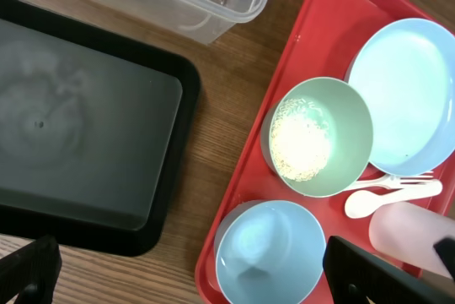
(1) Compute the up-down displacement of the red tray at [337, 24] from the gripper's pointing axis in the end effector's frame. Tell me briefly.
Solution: About 2.6 inches up.
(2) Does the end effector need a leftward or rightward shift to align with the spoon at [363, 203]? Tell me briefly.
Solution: Confirmed: right.
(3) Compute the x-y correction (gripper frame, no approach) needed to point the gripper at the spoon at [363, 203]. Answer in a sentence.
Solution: You'd move 8.2 inches right and 5.1 inches down.
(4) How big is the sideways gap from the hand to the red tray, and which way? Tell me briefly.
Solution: Roughly 6.6 inches right.
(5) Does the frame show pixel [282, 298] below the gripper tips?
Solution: Yes.
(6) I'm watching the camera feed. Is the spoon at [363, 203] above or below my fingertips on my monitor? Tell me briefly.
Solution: In the 2D image, the spoon at [363, 203] is above the fingertips.
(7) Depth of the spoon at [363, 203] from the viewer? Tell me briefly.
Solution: Close to 13.2 inches.
